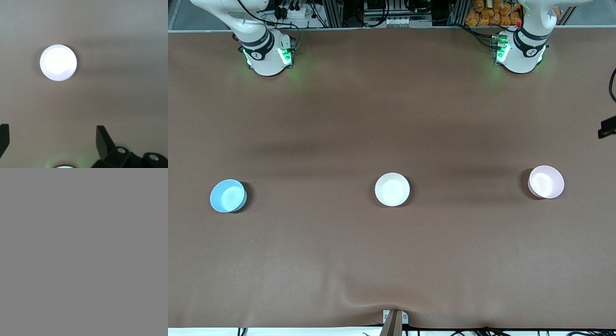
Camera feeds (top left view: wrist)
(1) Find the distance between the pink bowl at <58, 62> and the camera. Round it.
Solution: Somewhere near 51 centimeters.
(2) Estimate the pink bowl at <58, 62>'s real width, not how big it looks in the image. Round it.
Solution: Approximately 13 centimeters.
